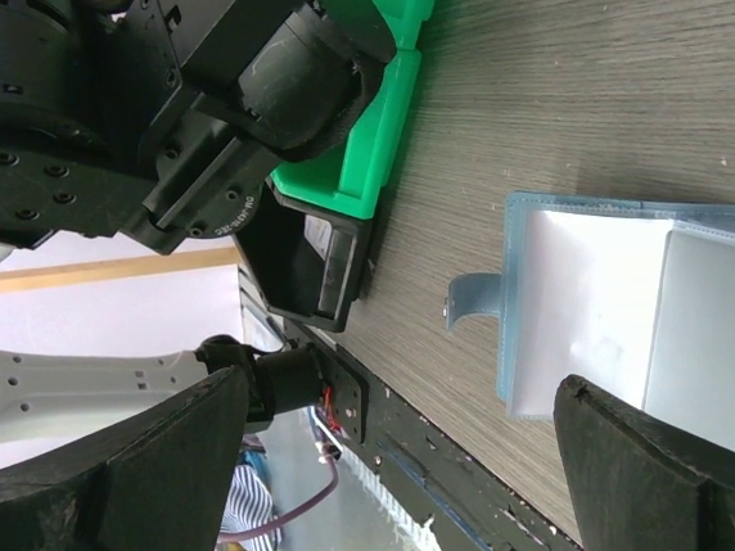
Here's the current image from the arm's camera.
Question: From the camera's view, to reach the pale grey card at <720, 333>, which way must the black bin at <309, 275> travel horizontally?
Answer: right

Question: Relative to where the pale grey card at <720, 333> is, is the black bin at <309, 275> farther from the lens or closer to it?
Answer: farther

